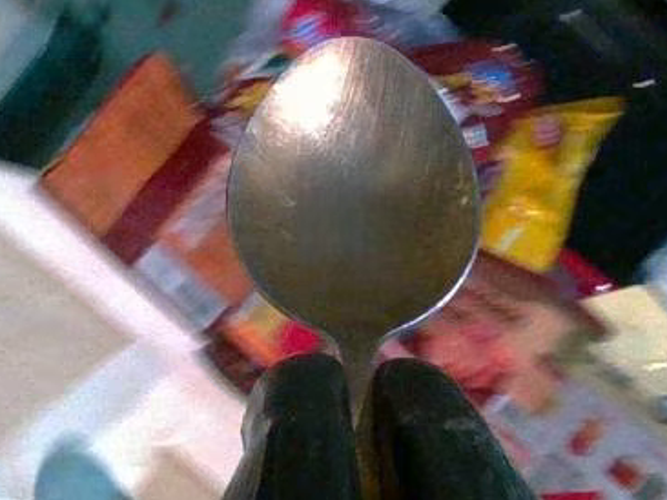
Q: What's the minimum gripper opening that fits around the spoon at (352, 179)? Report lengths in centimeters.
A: 4.3 centimeters.
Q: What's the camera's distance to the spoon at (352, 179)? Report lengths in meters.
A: 0.122 meters.
